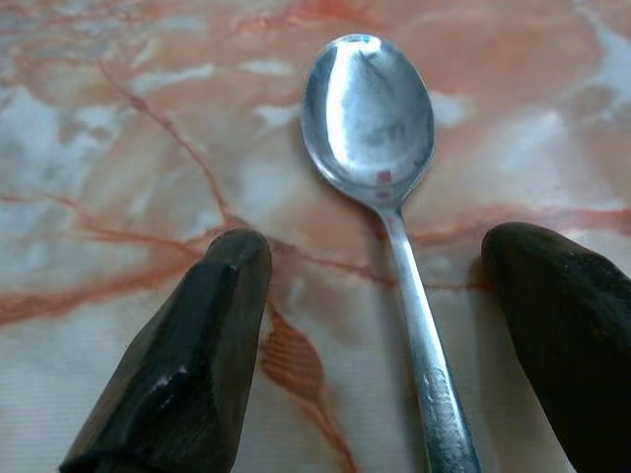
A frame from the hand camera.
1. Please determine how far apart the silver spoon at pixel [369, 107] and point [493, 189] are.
43mm
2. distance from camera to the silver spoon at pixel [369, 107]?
118mm
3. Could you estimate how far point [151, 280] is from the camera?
113mm
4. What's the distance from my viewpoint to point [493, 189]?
110mm
